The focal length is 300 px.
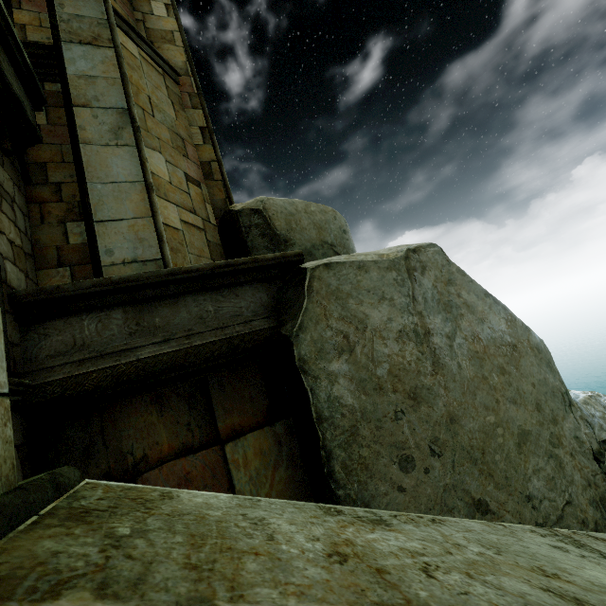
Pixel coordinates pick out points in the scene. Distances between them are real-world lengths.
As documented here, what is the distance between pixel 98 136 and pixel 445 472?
565cm

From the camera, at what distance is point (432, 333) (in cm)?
350

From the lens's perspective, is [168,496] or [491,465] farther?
[491,465]

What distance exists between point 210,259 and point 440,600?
4.73 metres

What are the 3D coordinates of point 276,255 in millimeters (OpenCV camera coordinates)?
(-352, -624, 3951)

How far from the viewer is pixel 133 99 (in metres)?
4.21

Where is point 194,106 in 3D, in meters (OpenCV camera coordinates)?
(-2.17, -3.94, 6.07)

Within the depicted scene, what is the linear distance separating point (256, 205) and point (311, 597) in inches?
186

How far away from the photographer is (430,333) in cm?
349

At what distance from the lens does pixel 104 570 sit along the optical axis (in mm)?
621

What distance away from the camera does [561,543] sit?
152cm

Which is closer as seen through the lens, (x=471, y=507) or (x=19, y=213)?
(x=471, y=507)

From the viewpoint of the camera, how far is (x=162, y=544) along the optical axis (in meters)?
0.78

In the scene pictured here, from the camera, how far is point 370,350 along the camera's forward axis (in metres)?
3.31

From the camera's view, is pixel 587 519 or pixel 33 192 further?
pixel 33 192

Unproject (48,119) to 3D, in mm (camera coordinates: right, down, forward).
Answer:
(-3582, -2582, 4270)

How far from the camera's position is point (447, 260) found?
4195 millimetres

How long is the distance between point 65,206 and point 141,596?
480 cm

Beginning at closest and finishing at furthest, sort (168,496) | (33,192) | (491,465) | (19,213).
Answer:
(168,496)
(491,465)
(19,213)
(33,192)

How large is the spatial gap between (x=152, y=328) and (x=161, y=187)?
7.47 ft

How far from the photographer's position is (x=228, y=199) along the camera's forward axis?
563cm

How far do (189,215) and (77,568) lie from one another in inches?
189

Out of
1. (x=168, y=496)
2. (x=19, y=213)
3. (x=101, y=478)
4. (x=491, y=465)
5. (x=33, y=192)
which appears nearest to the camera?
(x=168, y=496)
